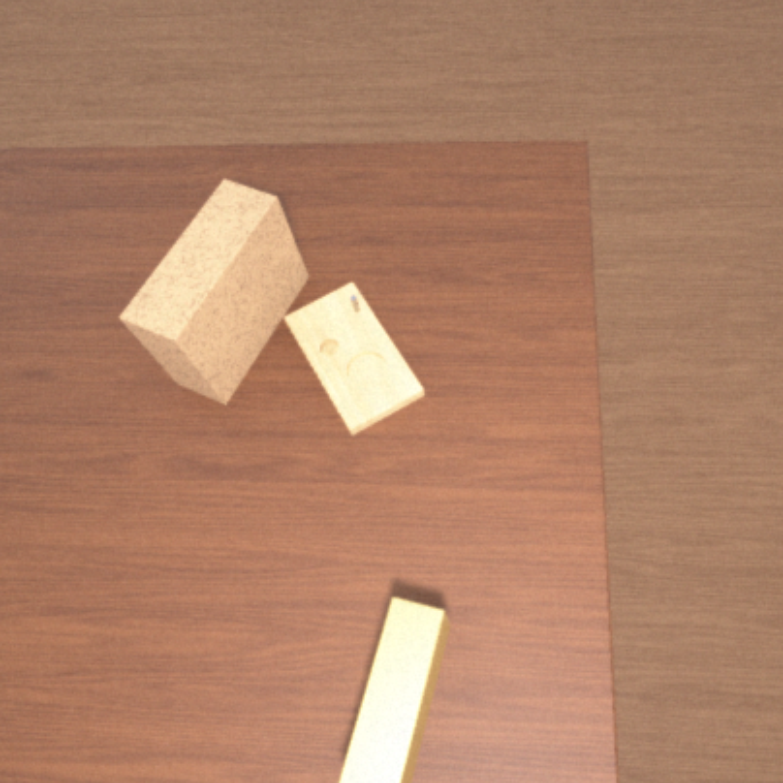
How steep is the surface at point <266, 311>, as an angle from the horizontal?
90°
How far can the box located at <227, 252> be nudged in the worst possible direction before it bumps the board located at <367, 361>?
5 mm
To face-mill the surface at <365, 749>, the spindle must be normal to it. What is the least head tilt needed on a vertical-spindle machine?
0°
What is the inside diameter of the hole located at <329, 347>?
13 mm
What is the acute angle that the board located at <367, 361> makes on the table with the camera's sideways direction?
61°
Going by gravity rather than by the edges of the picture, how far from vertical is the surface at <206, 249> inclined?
90°
